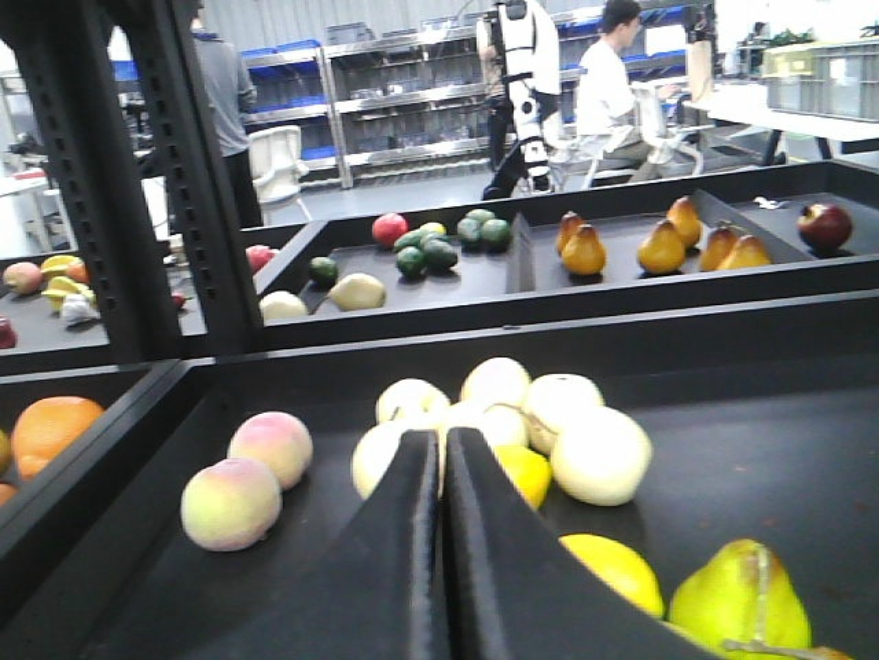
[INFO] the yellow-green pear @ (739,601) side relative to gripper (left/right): Right.
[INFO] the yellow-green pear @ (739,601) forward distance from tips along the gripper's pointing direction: 19.3 centimetres.
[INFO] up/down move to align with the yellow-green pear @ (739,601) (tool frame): 21.7 centimetres down.
